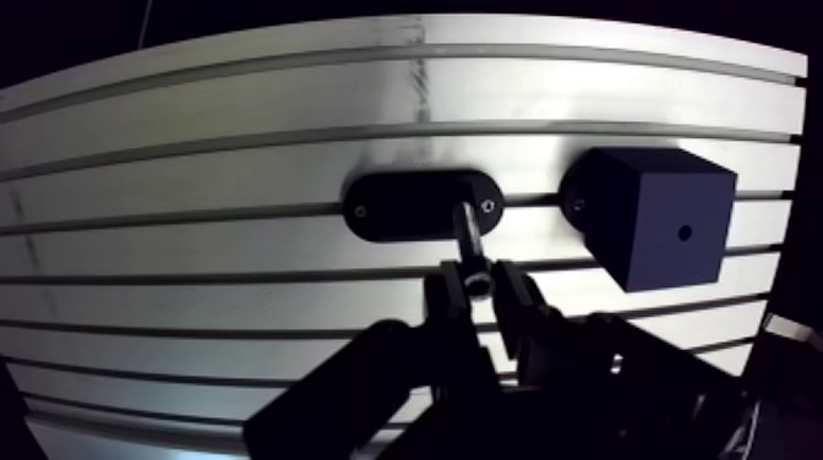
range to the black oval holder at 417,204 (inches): 12
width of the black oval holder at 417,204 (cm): 4
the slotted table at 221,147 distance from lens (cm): 30
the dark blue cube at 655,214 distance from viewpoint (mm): 237
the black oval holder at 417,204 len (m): 0.11
